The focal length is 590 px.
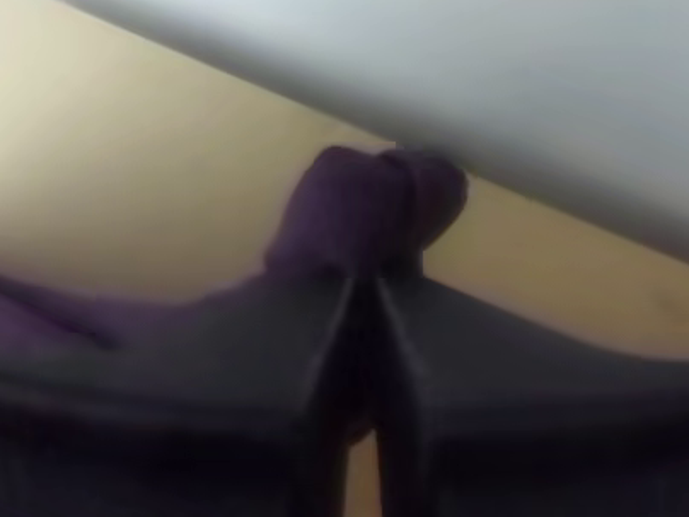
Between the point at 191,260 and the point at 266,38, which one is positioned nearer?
the point at 191,260

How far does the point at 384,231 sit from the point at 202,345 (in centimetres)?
5.0

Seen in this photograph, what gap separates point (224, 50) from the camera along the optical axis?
64.2 centimetres

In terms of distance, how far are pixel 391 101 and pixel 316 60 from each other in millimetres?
90

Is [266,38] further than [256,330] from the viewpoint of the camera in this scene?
Yes

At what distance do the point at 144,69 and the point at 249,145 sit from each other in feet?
0.48

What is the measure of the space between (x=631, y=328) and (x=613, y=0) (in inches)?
9.12

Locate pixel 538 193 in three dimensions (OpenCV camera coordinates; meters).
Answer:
(0.186, -0.058, 0.543)

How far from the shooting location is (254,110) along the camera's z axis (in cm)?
46.6

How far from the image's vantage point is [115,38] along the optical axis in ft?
1.71

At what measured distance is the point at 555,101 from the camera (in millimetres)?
453

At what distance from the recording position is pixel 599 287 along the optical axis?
377 mm

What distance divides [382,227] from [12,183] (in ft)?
1.40

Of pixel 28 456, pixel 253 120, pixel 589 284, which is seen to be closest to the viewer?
pixel 28 456

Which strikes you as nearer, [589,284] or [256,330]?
[256,330]

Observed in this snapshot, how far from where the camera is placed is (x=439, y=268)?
388 millimetres

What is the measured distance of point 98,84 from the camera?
484 millimetres

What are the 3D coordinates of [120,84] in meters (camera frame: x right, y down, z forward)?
(-0.204, -0.148, 0.484)

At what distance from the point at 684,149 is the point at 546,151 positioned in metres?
0.13

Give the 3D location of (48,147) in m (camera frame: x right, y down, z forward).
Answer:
(-0.251, -0.082, 0.445)

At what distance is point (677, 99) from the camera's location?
38.8 centimetres

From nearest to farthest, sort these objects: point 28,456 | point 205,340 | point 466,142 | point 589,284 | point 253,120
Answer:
point 28,456 < point 205,340 < point 589,284 < point 253,120 < point 466,142

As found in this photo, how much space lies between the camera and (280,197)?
0.42 metres
